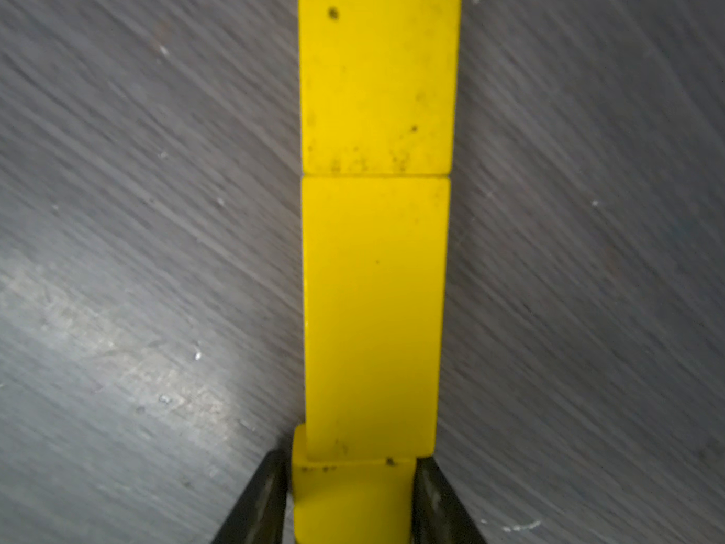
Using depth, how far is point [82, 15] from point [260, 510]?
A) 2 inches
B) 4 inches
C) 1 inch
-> B)
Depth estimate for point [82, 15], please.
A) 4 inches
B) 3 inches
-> B)
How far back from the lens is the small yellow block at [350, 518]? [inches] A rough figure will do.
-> 3 inches
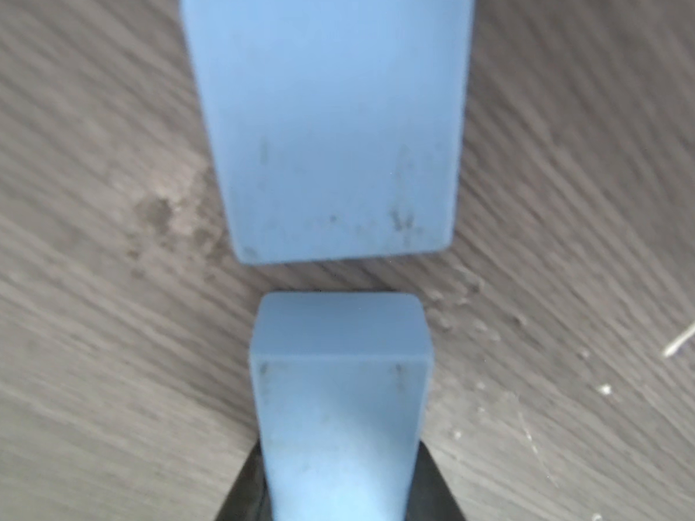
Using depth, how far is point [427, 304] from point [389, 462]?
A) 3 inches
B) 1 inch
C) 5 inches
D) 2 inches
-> B)
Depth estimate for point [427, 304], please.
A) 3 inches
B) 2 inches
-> A)
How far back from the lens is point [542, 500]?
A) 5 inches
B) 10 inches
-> A)
